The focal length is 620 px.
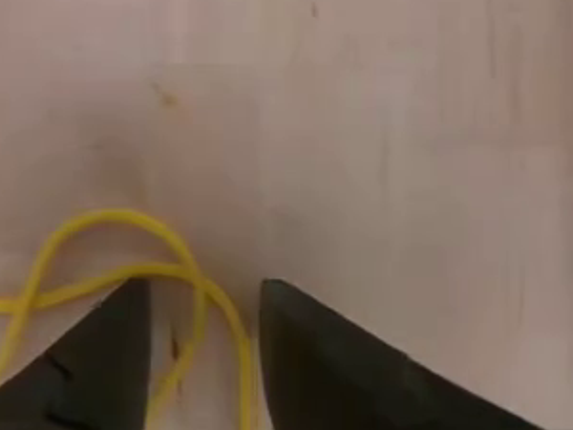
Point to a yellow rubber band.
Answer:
[10,308]

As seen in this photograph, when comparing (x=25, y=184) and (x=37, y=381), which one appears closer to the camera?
(x=37, y=381)

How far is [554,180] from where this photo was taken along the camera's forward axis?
120 millimetres

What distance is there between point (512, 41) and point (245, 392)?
0.08 metres

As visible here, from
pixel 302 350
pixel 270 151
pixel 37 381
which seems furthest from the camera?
pixel 270 151

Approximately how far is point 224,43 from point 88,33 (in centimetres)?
2.3

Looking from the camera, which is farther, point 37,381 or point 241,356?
point 241,356

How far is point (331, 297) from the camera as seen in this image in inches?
4.43

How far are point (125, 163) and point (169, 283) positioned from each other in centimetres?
2.2

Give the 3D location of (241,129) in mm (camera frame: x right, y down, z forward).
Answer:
(-8, -15, 106)

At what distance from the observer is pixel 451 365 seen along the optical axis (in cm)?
11.9

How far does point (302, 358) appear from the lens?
0.09 m

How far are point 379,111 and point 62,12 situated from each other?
0.185ft

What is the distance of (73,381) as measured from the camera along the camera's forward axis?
0.213 feet

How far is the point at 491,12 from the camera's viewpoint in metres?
0.11

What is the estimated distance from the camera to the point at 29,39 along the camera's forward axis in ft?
0.32

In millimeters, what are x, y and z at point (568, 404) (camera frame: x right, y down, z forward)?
(50, 34, 125)

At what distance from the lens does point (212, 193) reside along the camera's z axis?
106 millimetres
